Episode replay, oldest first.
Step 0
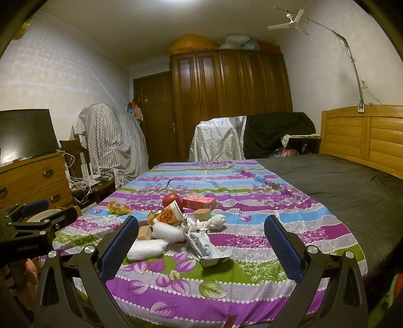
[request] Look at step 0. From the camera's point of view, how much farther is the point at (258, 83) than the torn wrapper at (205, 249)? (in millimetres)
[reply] 1744
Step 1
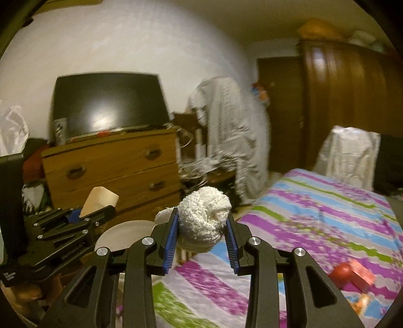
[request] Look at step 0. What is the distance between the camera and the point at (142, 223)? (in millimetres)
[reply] 438
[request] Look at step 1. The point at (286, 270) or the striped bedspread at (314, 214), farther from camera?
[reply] striped bedspread at (314, 214)
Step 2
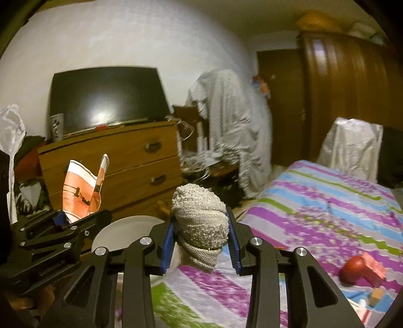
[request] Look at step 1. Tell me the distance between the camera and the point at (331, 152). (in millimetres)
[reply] 1085
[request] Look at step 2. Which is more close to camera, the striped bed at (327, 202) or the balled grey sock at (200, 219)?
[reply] balled grey sock
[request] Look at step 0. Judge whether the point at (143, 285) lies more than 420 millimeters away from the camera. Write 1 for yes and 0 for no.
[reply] 0
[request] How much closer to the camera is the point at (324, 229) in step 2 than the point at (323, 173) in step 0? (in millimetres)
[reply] 413
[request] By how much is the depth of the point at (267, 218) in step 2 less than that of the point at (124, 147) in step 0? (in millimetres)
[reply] 1219
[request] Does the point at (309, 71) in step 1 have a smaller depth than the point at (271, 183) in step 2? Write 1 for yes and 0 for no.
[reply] 0
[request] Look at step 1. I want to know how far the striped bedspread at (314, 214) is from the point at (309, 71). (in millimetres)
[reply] 1903
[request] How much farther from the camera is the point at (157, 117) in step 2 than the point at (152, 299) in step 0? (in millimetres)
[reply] 811
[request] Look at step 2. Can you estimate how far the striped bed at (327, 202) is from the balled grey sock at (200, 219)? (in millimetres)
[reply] 729
